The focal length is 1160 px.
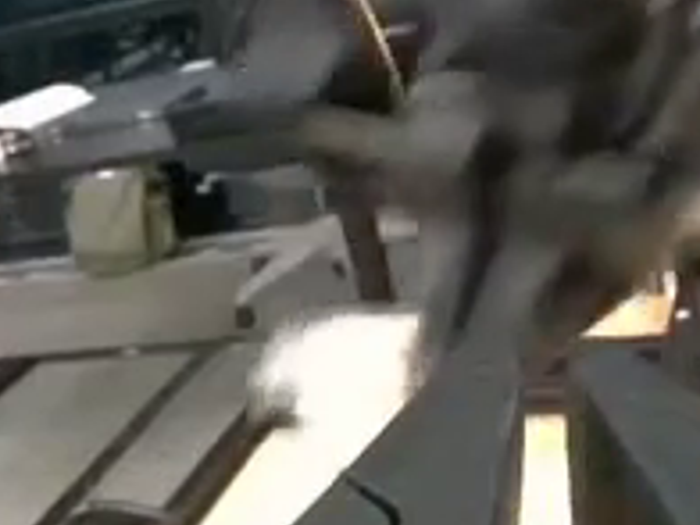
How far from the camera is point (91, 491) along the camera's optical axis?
2790 millimetres

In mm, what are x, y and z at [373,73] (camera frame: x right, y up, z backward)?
(7, 56, -337)

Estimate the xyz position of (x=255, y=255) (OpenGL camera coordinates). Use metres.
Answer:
(-0.317, 0.030, -4.006)

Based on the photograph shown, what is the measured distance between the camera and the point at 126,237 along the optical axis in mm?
4125

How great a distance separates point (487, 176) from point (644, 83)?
1.85 inches

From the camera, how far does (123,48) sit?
3983mm

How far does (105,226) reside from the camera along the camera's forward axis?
4.140 meters

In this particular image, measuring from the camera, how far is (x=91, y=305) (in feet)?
13.050

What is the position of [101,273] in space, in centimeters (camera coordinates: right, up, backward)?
(-88.3, -3.2, -423.2)

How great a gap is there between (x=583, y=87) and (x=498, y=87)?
0.023 meters

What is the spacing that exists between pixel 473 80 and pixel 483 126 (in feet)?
0.042

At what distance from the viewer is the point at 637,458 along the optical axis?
7.9 centimetres

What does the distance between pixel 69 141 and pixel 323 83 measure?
2284 mm

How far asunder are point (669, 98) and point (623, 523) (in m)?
0.217

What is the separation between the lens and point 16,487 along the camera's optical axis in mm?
2918

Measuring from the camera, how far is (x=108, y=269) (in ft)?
13.773

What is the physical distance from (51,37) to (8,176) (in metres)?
1.705

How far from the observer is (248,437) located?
897mm
